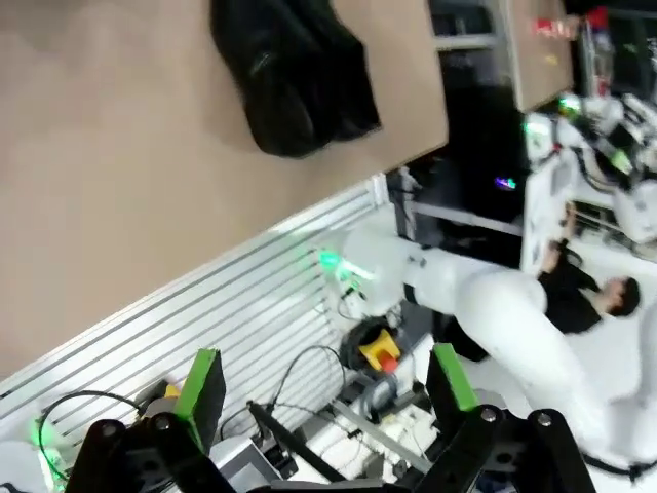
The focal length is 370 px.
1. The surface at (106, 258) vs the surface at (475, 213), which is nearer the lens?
surface at (106, 258)
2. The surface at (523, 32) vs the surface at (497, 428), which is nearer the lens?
surface at (497, 428)
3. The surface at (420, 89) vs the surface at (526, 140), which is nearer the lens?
surface at (420, 89)
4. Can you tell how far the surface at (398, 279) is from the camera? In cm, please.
67.1
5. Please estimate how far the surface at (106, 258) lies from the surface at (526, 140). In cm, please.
161.4
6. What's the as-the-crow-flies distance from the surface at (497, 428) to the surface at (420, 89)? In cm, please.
66.4
